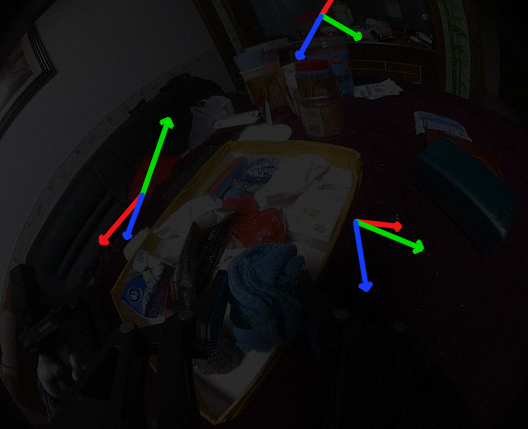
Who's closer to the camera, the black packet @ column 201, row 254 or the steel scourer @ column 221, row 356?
The steel scourer
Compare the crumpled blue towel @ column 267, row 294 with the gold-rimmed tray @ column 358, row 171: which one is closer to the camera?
The crumpled blue towel
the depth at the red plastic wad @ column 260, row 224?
19.7 centimeters
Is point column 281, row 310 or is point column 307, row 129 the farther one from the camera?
Point column 307, row 129
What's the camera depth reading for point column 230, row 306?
10.6 centimeters
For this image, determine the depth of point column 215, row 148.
40.8 centimeters
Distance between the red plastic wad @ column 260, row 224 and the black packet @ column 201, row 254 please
6.5 centimeters
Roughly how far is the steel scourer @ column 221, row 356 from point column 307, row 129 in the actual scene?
35.2 centimeters
